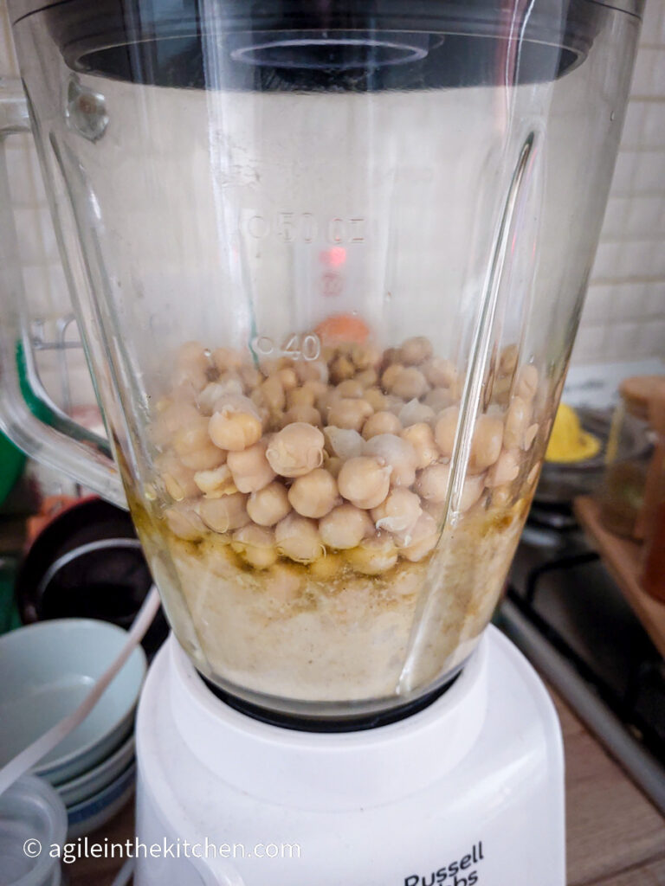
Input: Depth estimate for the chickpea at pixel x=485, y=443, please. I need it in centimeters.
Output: Around 25.1cm
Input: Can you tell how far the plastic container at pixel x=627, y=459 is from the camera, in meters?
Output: Around 0.471m
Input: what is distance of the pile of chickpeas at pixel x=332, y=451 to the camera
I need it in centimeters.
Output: Around 23.3cm
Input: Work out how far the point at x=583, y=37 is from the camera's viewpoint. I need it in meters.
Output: Around 0.226m
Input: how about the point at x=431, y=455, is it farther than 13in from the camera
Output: Nope
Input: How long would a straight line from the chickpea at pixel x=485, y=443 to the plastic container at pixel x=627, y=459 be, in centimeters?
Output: Around 24.8cm
